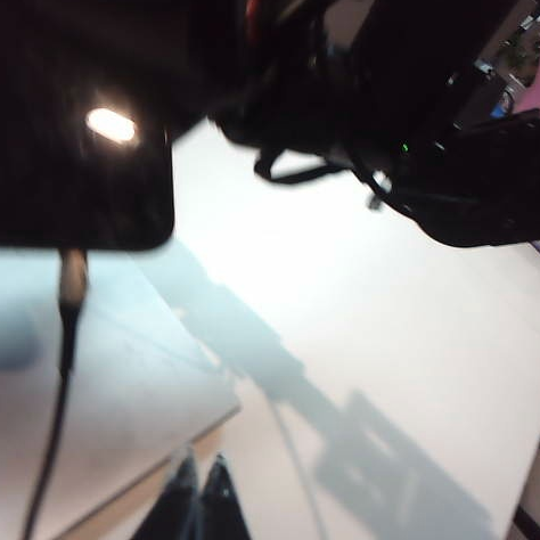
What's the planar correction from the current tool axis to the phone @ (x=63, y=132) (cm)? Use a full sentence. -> In gripper coordinates, pointing the fingers straight at the phone @ (x=63, y=132) calls for a shift of 6.3 centimeters to the left and 3.0 centimeters up.
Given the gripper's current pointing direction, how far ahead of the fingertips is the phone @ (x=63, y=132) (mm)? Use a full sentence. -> The fingertips would come level with the phone @ (x=63, y=132) after a forward move of 129 millimeters.
